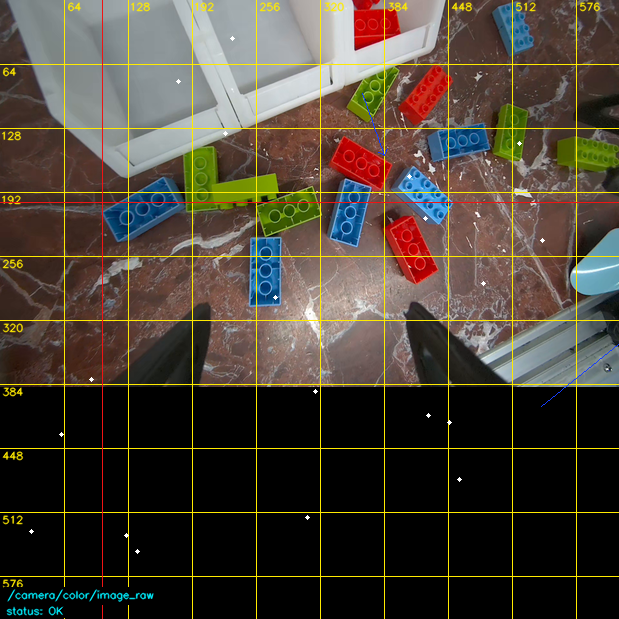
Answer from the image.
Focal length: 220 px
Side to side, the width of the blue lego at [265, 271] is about 3.2 cm.
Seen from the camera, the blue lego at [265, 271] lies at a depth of 22.8 cm.
